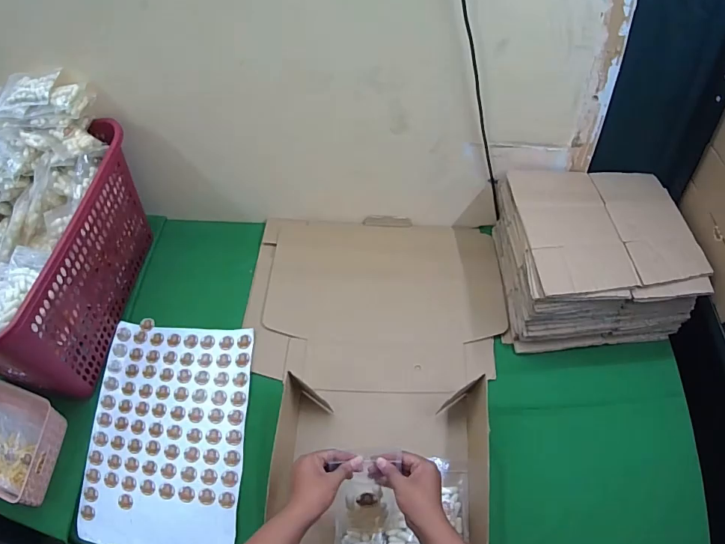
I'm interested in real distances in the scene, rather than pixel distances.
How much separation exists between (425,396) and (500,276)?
309mm

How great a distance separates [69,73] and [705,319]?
4.593 feet

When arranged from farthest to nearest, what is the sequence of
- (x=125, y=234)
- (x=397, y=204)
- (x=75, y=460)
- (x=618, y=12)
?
(x=397, y=204) → (x=125, y=234) → (x=75, y=460) → (x=618, y=12)

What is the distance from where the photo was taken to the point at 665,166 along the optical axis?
31.48 inches

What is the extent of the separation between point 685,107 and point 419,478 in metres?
0.804

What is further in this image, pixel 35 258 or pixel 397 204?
pixel 397 204

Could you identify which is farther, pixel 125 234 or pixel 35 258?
pixel 125 234

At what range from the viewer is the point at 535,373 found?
0.815m

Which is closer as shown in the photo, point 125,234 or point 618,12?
point 618,12

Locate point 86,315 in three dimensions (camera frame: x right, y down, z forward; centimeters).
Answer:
(-50.7, 9.4, 73.8)

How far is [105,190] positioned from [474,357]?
2.521 feet

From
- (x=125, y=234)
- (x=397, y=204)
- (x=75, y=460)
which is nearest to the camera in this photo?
(x=75, y=460)

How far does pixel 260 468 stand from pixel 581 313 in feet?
2.046

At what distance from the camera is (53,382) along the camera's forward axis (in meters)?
0.674

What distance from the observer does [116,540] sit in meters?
0.627

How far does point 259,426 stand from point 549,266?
22.62 inches

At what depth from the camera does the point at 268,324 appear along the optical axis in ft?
2.909

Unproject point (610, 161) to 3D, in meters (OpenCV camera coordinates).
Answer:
(0.527, -0.218, 0.847)

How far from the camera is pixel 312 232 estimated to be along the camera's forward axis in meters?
1.030

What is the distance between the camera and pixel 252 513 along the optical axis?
685 millimetres

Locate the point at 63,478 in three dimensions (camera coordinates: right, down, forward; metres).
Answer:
(-0.561, 0.419, 0.681)

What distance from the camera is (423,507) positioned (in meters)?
0.519

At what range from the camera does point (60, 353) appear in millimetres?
671
